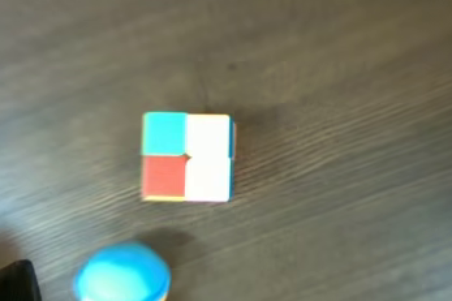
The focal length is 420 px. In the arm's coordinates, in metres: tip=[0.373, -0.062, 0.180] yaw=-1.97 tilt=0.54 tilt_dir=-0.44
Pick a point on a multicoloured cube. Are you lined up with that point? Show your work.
Multicoloured cube: pixel (186, 140)
Spot straight below the gripper: (245, 212)
Offset right in the picture ≈ -0.034 m
Offset up in the picture ≈ 0.044 m
Picture right, in the arm's axes = (cos(yaw), sin(yaw)) = (cos(-1.97), sin(-1.97)) = (-0.389, -0.921)
Picture up, in the arm's axes = (-sin(yaw), cos(yaw)) = (0.921, -0.389)
Move = offset right × picture right + offset up × picture up = -0.034 × (-0.389, -0.921) + 0.044 × (0.921, -0.389) = (0.054, 0.014) m
New position = tip + move = (0.373, -0.062) + (0.054, 0.014) = (0.427, -0.048) m
Distance to move = √(0.054² + 0.014²) = 0.056 m
Lined up (within 0.02 m)? 0.056 ≥ 0.02, so no
